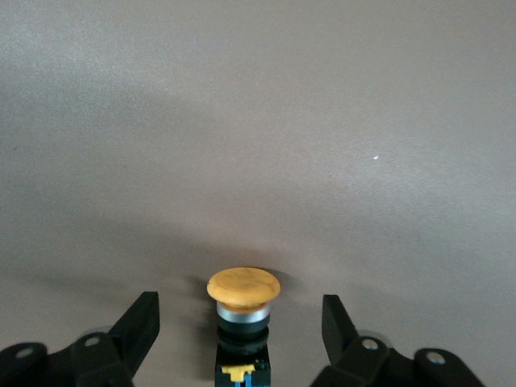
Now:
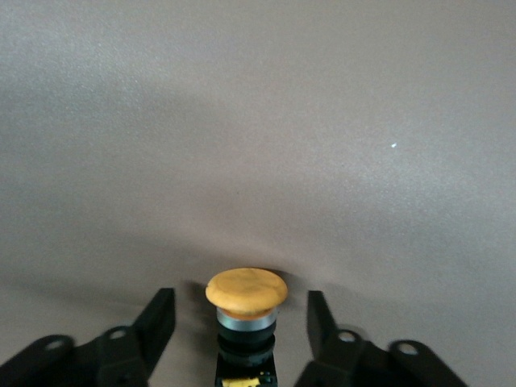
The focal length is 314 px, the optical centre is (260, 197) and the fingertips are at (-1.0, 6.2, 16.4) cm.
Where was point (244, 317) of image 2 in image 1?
[241, 310]
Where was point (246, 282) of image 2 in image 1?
[243, 280]
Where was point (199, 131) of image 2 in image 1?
[195, 138]
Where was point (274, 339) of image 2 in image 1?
[268, 331]
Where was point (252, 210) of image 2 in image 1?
[248, 214]
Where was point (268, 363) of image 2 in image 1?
[262, 352]
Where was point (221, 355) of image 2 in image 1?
[220, 345]
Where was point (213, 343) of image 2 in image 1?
[213, 334]
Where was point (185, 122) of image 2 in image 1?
[182, 131]
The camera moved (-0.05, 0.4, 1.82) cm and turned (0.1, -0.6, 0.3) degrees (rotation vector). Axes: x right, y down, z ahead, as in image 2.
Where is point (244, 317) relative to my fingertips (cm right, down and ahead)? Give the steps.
In image 1: (241, 310)
Lens distortion: small
Corrected for the turn = (241, 310) rotated by (-0.1, 0.6, -0.3) degrees = (245, 311)
Shift in y = 311 − 317 = -6 px, too small to triangulate
Depth ≈ 13.8 cm
Right of the camera = (x − centre x) × depth ÷ focal length = (244 − 260) × 13.8 ÷ 314 = -0.7 cm
Down from the camera = (y − centre y) × depth ÷ focal length = (317 − 197) × 13.8 ÷ 314 = 5.3 cm
From the fingertips = (right, down, depth) − fingertips = (-0.7, 5.3, 13.8) − (-1.0, 6.2, 16.4) = (0.3, -0.9, -2.6) cm
Would the fingertips close on that exact spot? maybe
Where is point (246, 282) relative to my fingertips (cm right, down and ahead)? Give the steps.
In image 1: (243, 280)
Lens distortion: small
Corrected for the turn = (243, 280) rotated by (-0.1, 0.6, -0.3) degrees = (247, 281)
Shift in x = 247 − 246 = 1 px, too small to triangulate
Depth ≈ 14.8 cm
Right of the camera = (x − centre x) × depth ÷ focal length = (246 − 260) × 14.8 ÷ 314 = -0.7 cm
Down from the camera = (y − centre y) × depth ÷ focal length = (282 − 197) × 14.8 ÷ 314 = 4.0 cm
From the fingertips = (right, down, depth) − fingertips = (-0.7, 4.0, 14.8) − (-1.0, 6.2, 16.4) = (0.3, -2.2, -1.6) cm
Would the fingertips close on that exact spot? no
